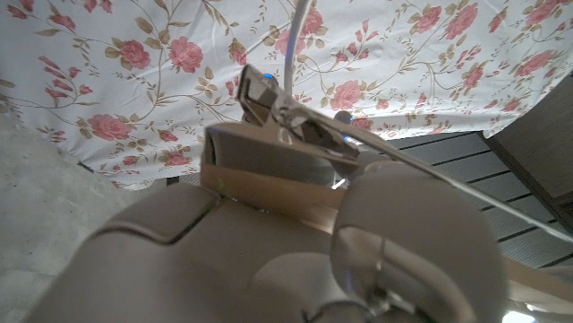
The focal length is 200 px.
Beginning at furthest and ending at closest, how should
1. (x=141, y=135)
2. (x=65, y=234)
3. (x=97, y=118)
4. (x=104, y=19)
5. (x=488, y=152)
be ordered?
(x=488, y=152) → (x=65, y=234) → (x=141, y=135) → (x=97, y=118) → (x=104, y=19)

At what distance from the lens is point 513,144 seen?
48.51 inches

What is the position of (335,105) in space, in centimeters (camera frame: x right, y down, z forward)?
(13.6, -14.8, 52.0)

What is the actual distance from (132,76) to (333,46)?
1.295ft

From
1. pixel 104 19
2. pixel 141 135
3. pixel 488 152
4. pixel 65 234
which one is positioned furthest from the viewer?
pixel 488 152

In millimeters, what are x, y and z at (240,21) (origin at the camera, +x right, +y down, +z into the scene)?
(-74, -230, 340)

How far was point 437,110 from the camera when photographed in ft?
2.075

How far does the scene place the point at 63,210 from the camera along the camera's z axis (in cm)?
59.7

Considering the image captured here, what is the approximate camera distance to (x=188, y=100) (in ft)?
1.415

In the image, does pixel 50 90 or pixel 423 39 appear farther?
pixel 423 39

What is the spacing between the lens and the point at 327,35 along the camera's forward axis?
0.387 meters

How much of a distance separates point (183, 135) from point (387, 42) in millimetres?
508

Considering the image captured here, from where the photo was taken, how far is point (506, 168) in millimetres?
1260

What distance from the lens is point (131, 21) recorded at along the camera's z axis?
0.312 m

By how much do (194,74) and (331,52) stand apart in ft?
0.925

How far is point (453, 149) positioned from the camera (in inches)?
52.79

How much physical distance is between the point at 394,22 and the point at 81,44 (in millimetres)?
560

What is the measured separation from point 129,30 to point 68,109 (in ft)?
0.708

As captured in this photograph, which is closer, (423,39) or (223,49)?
(223,49)

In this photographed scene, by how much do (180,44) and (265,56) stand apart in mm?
152

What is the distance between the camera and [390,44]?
1.407ft

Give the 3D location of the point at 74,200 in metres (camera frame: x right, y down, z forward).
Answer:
(-0.675, 0.101, 0.640)

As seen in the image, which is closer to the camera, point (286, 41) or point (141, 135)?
point (286, 41)
